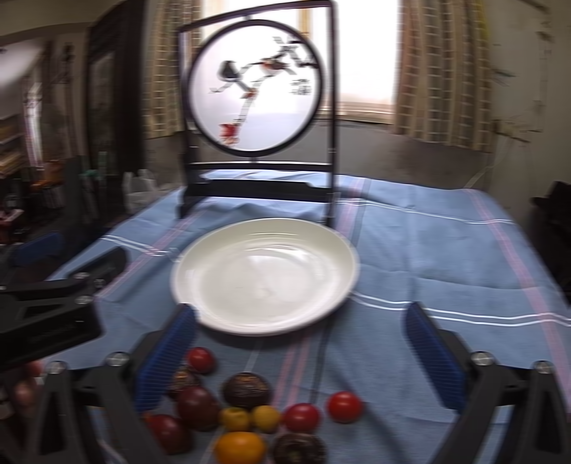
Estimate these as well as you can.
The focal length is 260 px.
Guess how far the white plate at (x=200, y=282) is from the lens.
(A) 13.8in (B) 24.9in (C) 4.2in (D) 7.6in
(A) 13.8in
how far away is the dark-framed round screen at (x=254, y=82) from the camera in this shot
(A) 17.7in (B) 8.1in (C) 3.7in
(A) 17.7in
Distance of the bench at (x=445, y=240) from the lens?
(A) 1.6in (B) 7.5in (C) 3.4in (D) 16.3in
(D) 16.3in
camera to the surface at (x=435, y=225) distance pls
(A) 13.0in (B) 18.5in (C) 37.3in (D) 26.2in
(B) 18.5in
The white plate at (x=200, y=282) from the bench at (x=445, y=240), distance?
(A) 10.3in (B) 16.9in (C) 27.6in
(B) 16.9in
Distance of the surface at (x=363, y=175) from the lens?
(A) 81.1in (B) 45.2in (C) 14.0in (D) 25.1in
(B) 45.2in
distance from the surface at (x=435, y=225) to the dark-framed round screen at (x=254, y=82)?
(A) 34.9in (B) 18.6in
(B) 18.6in
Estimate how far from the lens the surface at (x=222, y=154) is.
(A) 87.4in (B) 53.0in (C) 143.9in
(B) 53.0in
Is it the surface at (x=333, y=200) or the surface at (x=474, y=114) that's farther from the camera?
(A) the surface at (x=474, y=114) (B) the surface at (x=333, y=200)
(A) the surface at (x=474, y=114)
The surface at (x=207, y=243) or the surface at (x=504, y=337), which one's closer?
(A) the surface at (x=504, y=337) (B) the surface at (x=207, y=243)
(A) the surface at (x=504, y=337)
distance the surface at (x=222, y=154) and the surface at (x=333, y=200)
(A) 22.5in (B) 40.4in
(B) 40.4in
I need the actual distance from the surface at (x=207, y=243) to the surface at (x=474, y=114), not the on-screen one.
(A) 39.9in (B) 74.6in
(A) 39.9in
